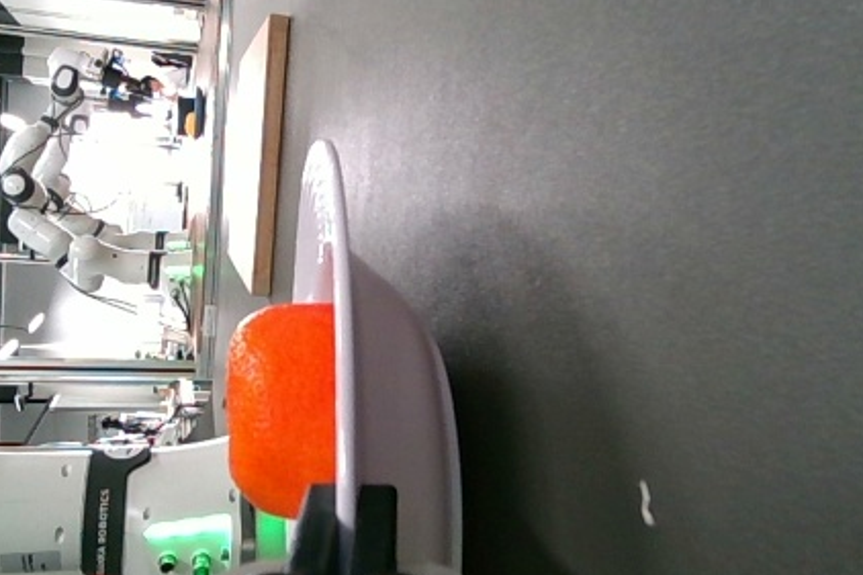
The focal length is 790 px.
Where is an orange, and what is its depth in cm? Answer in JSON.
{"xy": [283, 348], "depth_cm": 21.1}
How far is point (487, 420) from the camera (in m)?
0.22
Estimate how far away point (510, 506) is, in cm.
20.0
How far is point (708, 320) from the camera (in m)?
0.13
